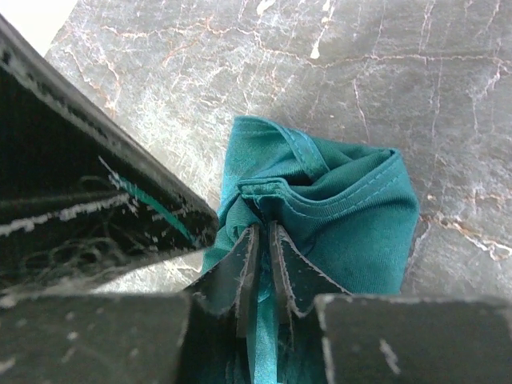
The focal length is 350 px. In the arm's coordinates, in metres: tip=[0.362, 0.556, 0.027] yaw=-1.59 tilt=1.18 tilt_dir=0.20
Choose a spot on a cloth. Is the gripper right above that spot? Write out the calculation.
Cloth: pixel (330, 187)
Going straight down, the gripper lands at: (264, 232)
Gap right in the image ≈ 0.034 m
Gap up in the image ≈ 0.013 m
Image right, in the arm's axes = (cos(yaw), sin(yaw)) = (cos(-1.59), sin(-1.59)) = (-0.019, -1.000)
Image up, in the arm's axes = (-sin(yaw), cos(yaw)) = (1.000, -0.019)
Move = gap right * image right + gap up * image up = 0.034 * (-0.019, -1.000) + 0.013 * (1.000, -0.019) = (0.012, -0.034) m
Target = tip + move = (0.362, 0.556) + (0.012, -0.034) = (0.374, 0.522) m
Length of the move = sqrt(0.012^2 + (-0.034)^2) = 0.036 m
Lined up (within 0.02 m)? 0.036 >= 0.02, so no
